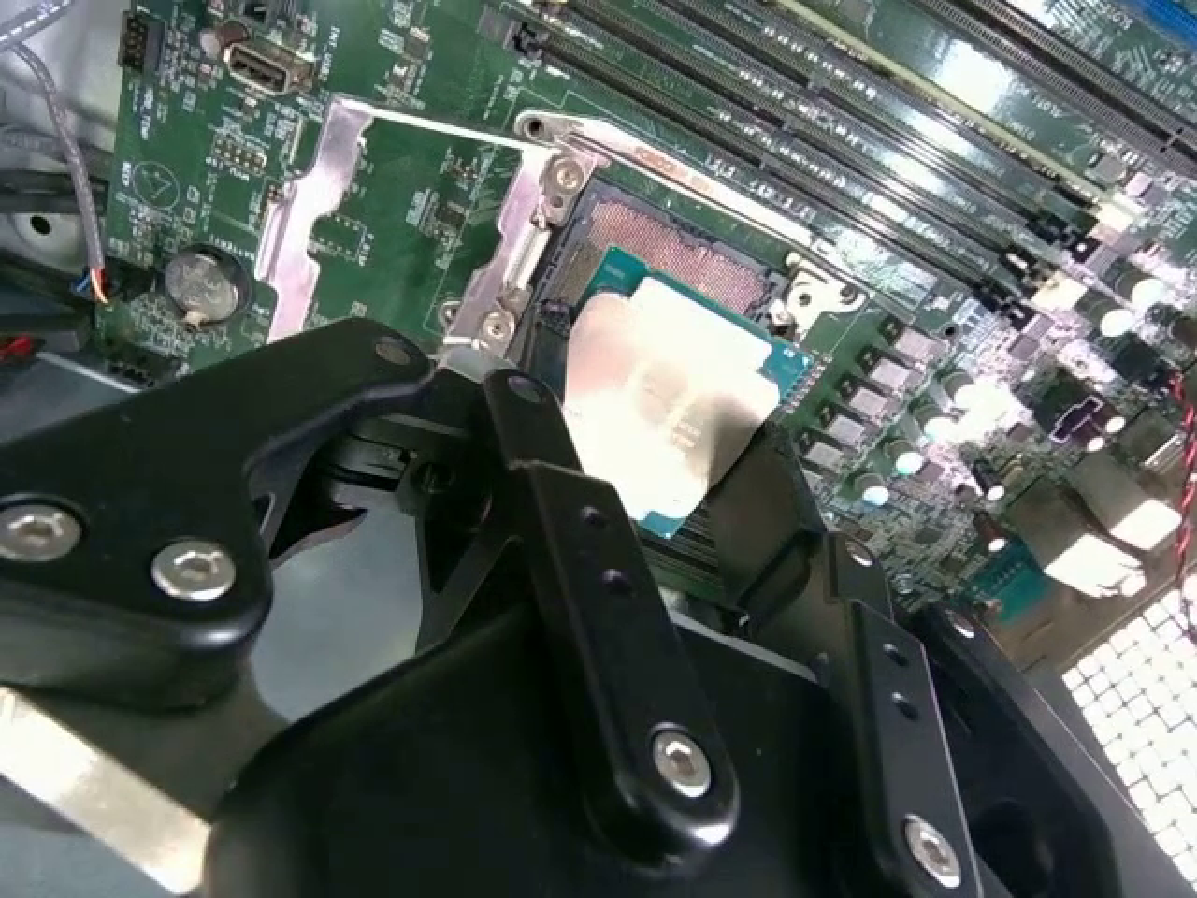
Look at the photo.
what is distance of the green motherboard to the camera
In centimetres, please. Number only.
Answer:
18.2
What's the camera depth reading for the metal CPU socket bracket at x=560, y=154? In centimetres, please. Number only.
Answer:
18.0
